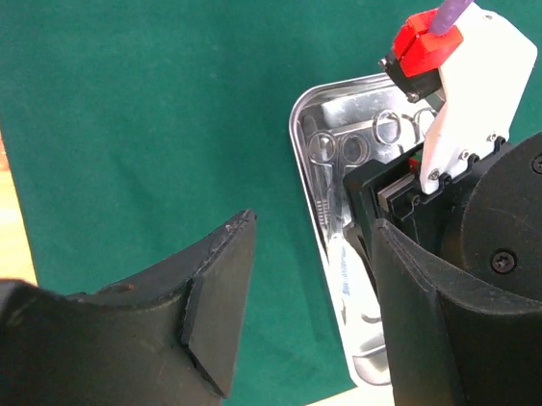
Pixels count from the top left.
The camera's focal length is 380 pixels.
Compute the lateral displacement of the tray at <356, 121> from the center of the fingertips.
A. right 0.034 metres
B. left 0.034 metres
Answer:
A
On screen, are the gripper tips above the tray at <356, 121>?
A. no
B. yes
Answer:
A
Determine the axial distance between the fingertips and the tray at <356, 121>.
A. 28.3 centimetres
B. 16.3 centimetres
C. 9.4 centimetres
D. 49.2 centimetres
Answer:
B
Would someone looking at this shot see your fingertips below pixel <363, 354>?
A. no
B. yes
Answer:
A
